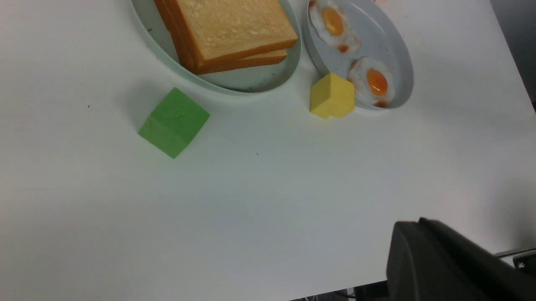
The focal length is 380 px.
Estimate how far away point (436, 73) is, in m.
0.626
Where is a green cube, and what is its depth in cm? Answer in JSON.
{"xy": [174, 122], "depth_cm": 28.4}
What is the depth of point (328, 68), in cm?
46.3
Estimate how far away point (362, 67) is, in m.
0.497
